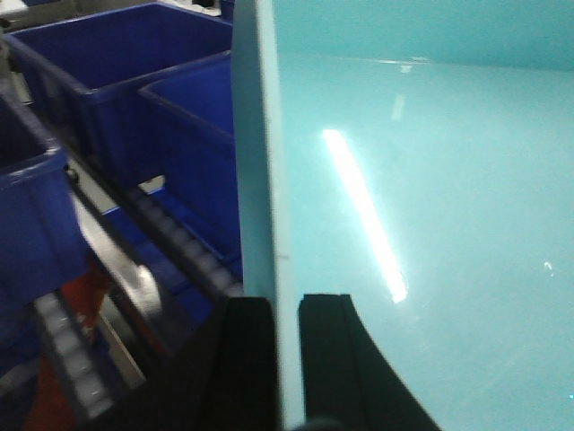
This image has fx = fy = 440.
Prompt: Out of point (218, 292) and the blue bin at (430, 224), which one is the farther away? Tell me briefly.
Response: Point (218, 292).

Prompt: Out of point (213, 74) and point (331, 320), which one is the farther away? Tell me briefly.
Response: Point (213, 74).

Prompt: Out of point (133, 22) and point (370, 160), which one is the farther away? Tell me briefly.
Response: Point (133, 22).

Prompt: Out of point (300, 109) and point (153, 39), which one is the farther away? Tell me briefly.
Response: Point (153, 39).

